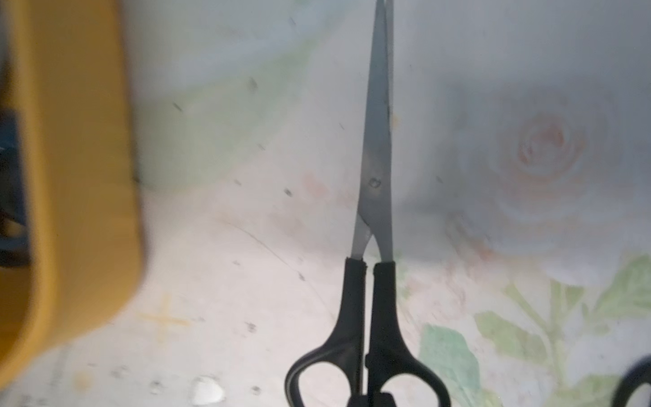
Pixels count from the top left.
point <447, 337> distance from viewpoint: 16.5 centimetres.
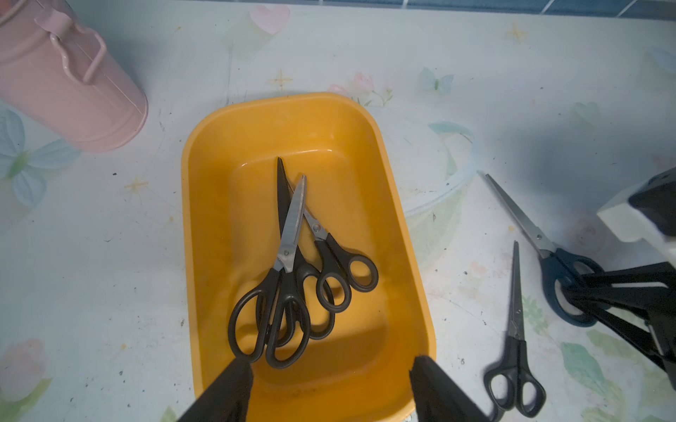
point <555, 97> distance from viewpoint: 30.5 centimetres.
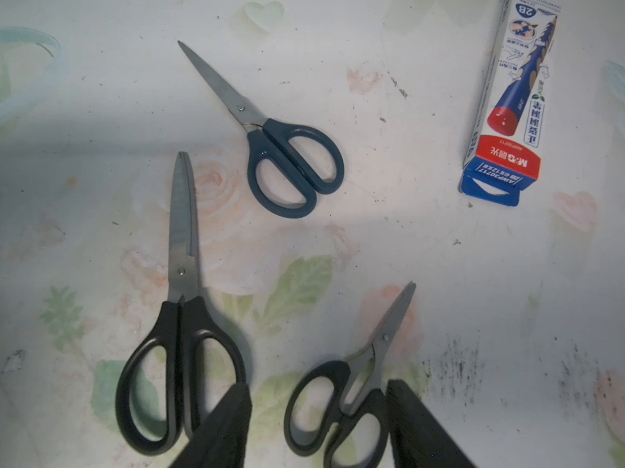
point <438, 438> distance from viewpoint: 6.5 centimetres.
